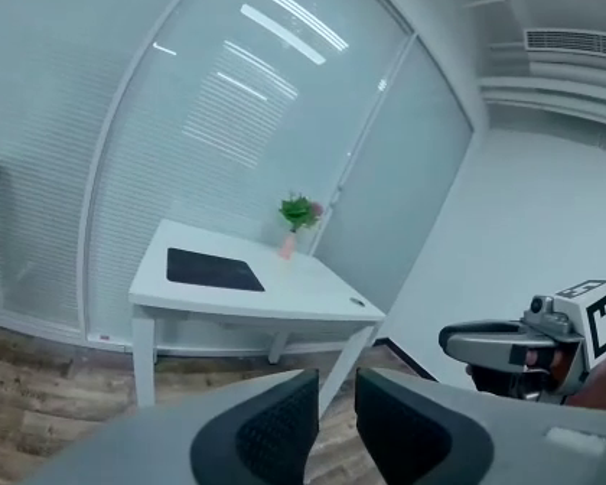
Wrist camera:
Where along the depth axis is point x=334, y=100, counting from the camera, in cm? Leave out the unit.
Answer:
105.9
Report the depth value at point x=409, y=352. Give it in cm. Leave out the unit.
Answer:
171.7
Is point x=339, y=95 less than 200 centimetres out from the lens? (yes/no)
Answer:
yes
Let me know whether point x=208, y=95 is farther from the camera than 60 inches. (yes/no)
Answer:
no
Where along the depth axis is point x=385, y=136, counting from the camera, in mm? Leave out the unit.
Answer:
1274
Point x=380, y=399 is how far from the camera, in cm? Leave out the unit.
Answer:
7.9
